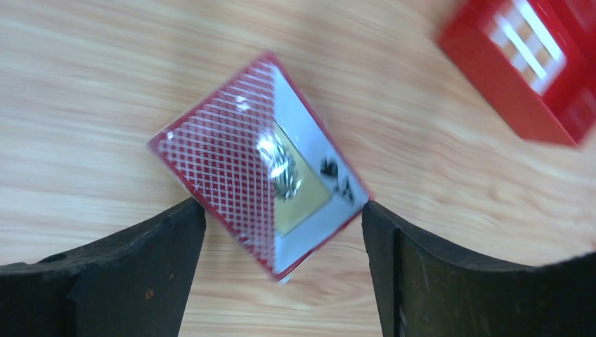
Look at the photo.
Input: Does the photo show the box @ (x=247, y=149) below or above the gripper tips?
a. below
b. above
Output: b
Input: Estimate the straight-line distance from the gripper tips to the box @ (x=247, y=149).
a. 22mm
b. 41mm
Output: b
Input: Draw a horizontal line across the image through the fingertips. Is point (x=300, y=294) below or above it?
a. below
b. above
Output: a
